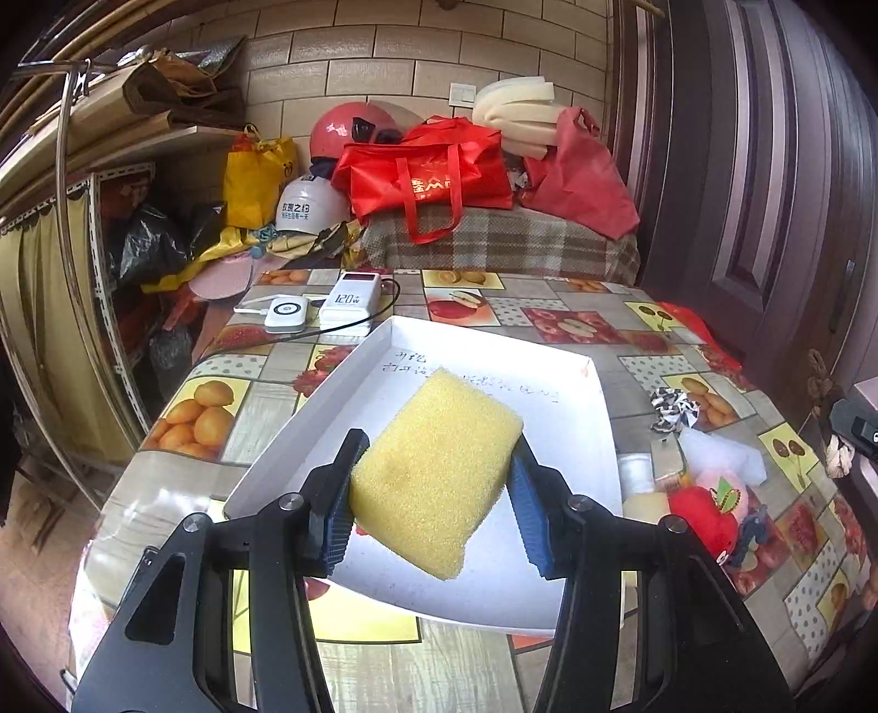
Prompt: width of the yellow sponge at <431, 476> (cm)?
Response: 4.0 centimetres

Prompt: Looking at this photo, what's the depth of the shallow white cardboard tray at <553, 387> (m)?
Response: 0.373 metres

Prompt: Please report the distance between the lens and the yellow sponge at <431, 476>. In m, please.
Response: 0.094 metres

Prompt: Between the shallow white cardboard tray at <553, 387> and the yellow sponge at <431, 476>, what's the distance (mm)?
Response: 312 millimetres

